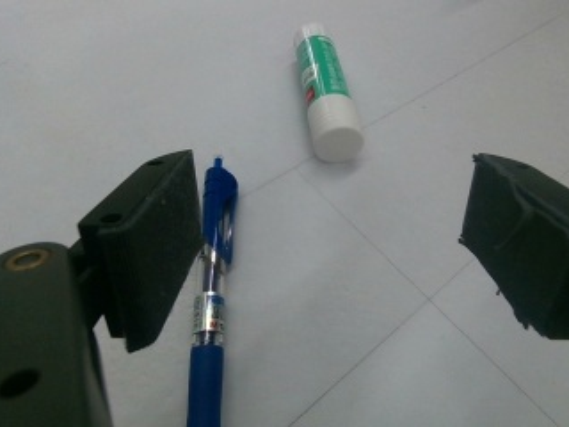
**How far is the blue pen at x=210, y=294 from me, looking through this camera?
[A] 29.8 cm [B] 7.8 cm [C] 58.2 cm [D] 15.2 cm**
[D]

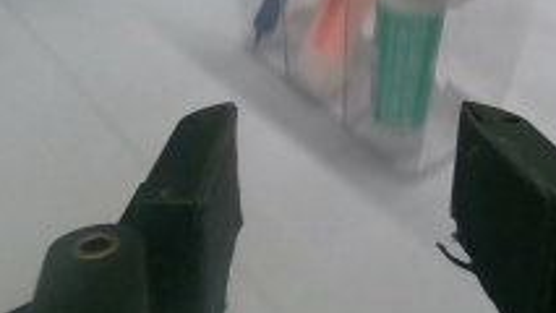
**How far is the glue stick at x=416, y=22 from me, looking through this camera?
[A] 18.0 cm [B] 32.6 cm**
[A]

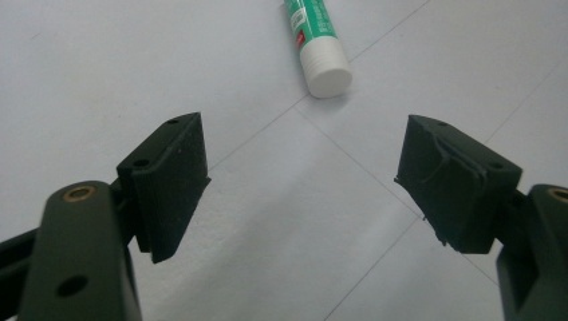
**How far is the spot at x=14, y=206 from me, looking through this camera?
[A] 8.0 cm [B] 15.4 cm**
[B]

